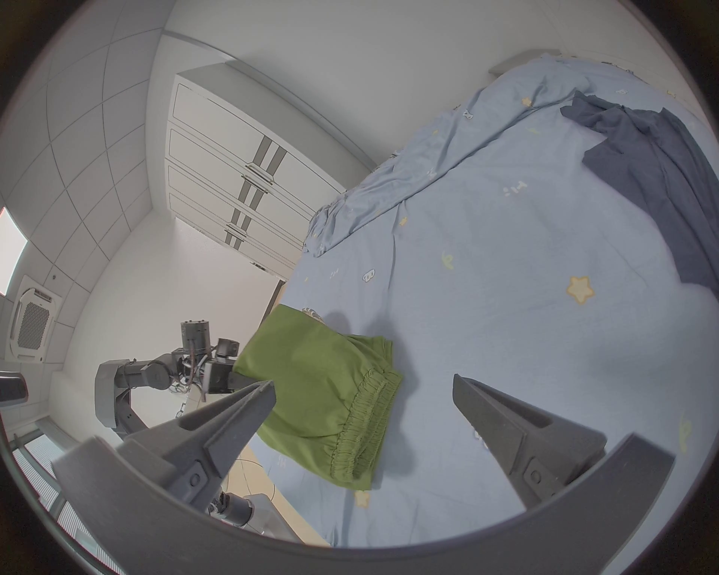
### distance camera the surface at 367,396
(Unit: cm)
Approx. 25.9 centimetres.

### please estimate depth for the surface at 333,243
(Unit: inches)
Approx. 34.7 inches.

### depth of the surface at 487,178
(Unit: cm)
Approx. 35.7 centimetres.

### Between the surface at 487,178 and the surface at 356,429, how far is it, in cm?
Approx. 55.1 centimetres.

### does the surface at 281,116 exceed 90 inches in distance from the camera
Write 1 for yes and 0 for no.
0

